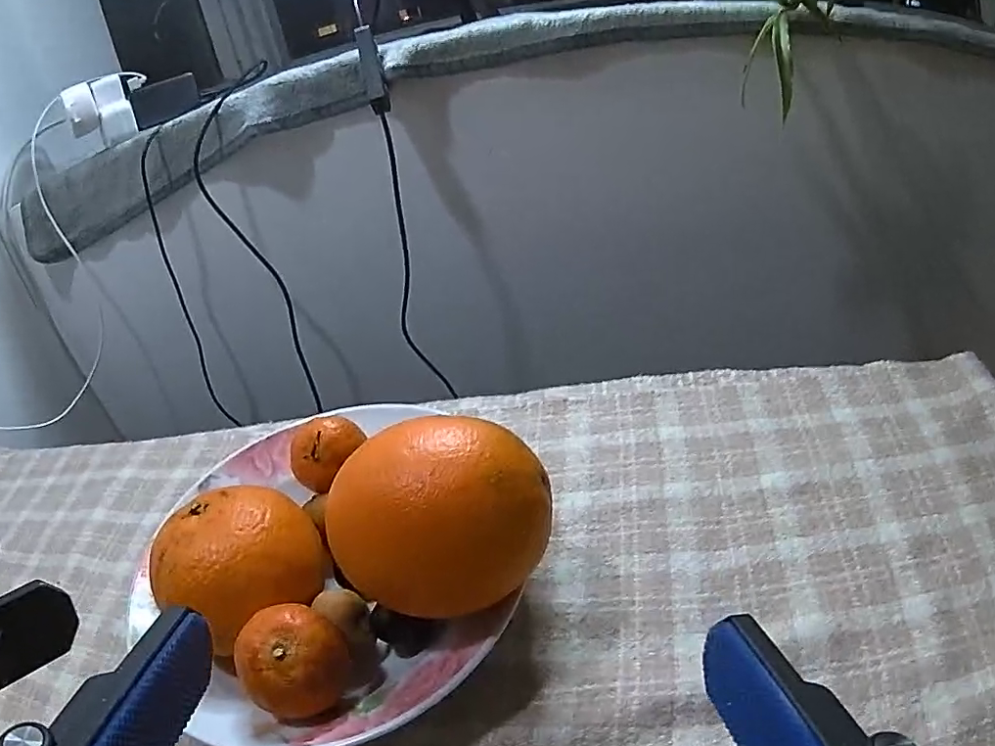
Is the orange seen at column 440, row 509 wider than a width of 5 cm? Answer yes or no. yes
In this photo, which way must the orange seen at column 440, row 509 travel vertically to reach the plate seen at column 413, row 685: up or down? down
